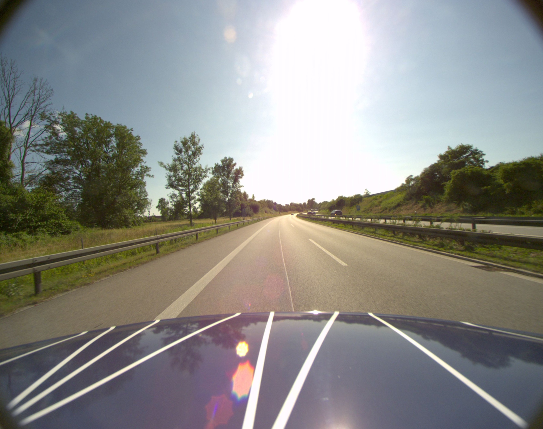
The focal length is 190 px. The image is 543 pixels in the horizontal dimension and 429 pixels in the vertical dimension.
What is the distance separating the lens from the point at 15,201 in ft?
58.4

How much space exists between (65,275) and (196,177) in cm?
2056

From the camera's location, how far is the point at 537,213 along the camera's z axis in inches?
667

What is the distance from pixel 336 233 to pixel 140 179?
45.0m

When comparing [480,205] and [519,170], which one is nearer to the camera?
[519,170]

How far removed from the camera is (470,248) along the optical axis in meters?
6.67

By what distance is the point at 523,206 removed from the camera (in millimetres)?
18721

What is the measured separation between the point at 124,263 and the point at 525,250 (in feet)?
41.6

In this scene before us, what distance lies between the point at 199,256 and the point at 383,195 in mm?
60309

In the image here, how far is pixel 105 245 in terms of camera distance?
13.4m

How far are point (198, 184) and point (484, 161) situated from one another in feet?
155

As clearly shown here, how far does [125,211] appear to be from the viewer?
4346 cm

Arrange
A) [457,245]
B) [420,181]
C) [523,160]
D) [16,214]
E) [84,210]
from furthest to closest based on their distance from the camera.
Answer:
[84,210] > [420,181] > [523,160] > [16,214] > [457,245]

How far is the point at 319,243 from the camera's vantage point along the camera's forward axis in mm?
10732

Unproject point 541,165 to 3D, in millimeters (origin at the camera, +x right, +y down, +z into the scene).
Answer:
(27099, -5147, 19196)

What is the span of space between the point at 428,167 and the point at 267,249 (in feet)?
134

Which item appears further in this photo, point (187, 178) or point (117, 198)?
point (117, 198)

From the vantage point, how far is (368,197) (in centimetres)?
6646

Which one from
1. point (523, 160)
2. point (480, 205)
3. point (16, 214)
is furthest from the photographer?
point (523, 160)

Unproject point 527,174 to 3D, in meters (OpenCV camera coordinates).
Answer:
(25.86, -4.24, 19.32)

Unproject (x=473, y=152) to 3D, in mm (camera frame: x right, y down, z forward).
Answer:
(34012, -10786, 32248)

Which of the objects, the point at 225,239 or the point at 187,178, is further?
the point at 187,178

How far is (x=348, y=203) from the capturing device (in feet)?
252
